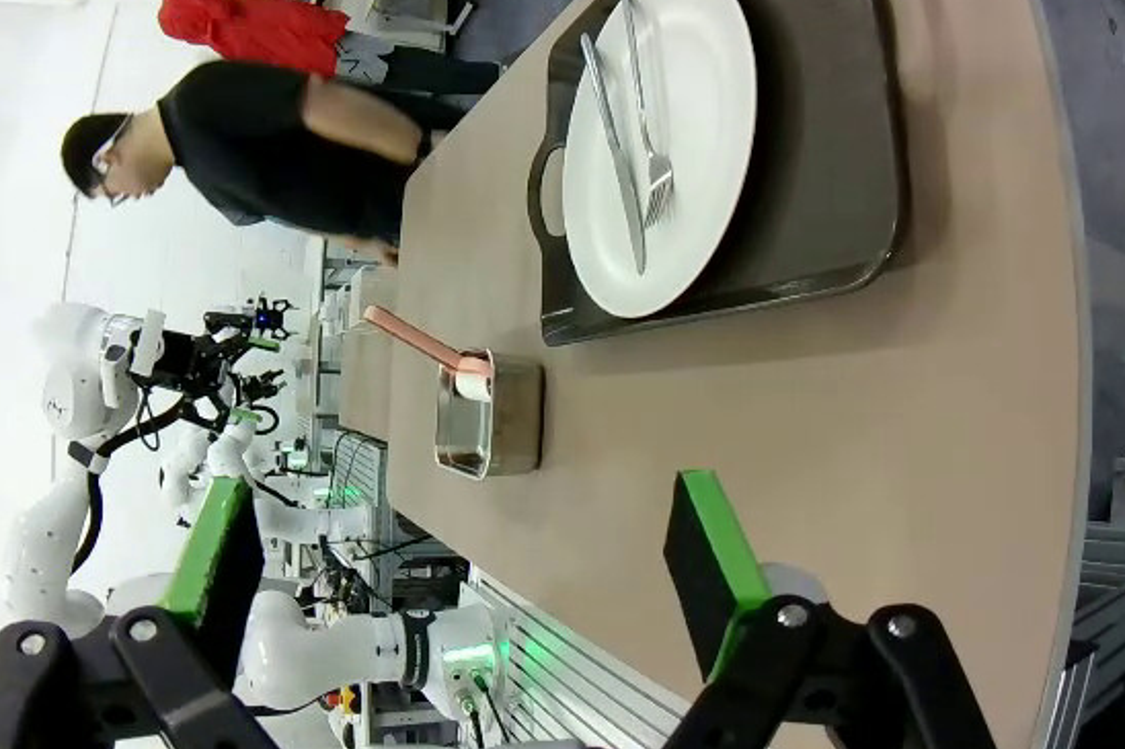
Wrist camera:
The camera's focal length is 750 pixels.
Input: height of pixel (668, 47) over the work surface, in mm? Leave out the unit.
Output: 17
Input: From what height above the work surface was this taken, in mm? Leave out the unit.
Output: 292
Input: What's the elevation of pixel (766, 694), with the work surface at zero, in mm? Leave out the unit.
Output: 220
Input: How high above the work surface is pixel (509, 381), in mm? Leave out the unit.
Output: 43
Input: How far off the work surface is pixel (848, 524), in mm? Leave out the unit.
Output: 0
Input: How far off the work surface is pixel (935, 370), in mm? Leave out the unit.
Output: 0
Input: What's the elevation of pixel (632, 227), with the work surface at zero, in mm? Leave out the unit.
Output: 19
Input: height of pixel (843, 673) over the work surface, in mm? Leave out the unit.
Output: 201
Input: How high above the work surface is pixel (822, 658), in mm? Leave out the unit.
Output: 204
